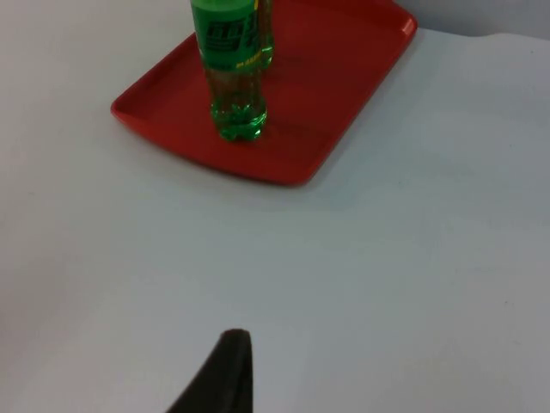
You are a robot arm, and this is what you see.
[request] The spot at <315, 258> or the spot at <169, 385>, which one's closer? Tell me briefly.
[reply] The spot at <169, 385>.
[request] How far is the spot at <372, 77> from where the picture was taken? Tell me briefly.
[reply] Somewhere near 25.1 inches.
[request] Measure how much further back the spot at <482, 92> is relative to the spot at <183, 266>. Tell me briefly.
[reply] The gap is 5.6 inches.
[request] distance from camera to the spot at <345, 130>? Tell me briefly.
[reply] It's roughly 22.3 inches from the lens.
